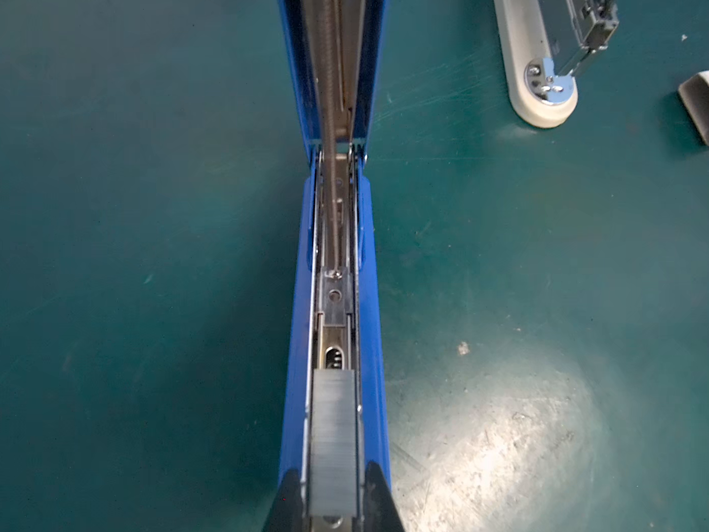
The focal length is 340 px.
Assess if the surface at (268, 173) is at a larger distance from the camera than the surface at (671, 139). no
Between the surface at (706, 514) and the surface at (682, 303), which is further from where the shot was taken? surface at (682, 303)
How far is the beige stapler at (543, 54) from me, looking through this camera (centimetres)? 20.4
